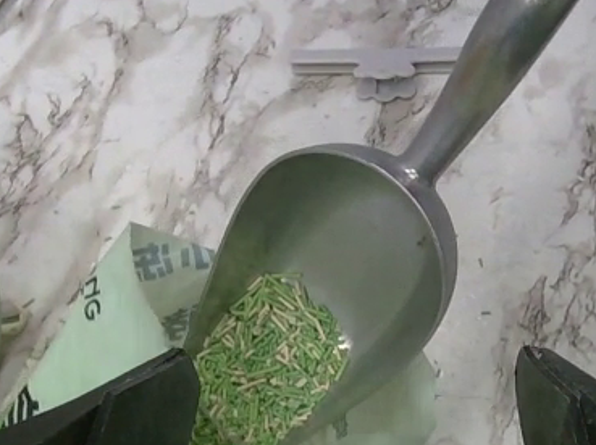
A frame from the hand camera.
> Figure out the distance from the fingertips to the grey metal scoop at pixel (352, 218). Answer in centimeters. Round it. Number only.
7
